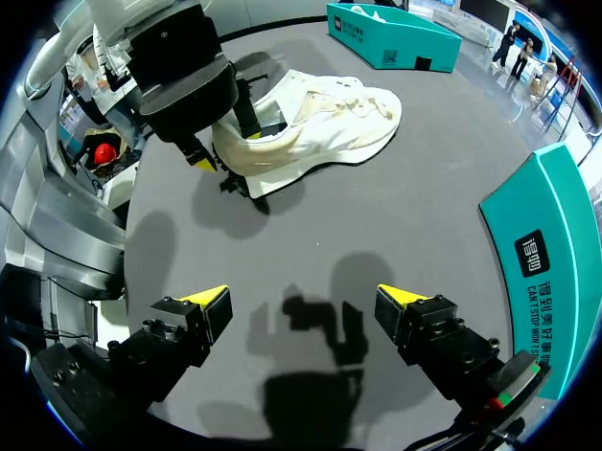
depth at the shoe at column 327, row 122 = 214 millimeters
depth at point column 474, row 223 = 221 millimeters
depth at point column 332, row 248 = 240 millimeters
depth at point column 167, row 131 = 109 millimeters
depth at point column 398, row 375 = 172 millimeters
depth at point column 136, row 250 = 274 millimeters
